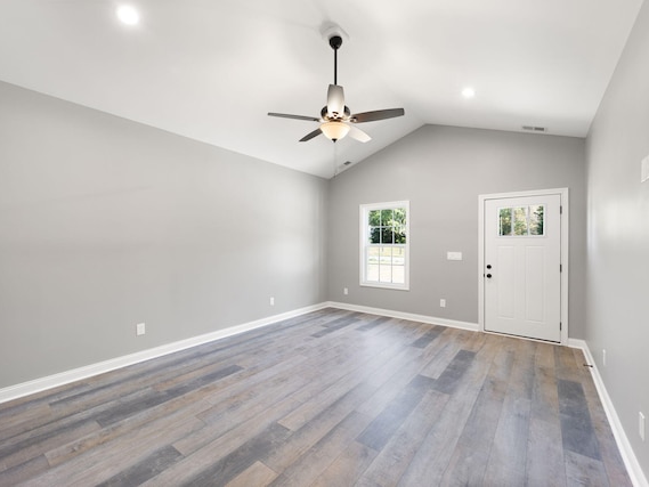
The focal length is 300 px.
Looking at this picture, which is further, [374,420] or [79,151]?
[79,151]

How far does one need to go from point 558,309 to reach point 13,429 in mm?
5875

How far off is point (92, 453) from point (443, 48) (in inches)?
162

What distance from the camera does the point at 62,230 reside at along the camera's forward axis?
2949mm

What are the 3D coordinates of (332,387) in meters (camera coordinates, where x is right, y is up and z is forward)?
(0.08, -1.38, 2.91)

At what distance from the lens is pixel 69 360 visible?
9.83 feet

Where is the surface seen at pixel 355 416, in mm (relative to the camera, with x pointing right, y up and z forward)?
(245, -1386, 2422)

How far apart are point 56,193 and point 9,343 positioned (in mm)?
1414

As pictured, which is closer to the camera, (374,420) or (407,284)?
(374,420)

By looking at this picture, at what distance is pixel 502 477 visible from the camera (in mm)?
1807

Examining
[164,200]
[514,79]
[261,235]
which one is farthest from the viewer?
[261,235]

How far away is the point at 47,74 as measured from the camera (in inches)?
105

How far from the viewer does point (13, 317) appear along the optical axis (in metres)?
2.68

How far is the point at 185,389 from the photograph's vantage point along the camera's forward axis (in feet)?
9.42

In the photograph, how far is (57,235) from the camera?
2.92 meters

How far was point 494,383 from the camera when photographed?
301 centimetres

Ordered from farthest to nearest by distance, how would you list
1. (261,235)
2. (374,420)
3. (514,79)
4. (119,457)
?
(261,235), (514,79), (374,420), (119,457)

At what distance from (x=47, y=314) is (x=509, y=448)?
13.2 feet

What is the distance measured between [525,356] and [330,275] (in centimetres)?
369

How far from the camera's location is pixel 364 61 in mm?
3223

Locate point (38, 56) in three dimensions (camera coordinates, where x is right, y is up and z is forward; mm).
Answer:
(-2372, 1549, 2484)

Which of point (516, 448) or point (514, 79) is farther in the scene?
point (514, 79)

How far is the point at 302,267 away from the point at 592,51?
4.75 meters
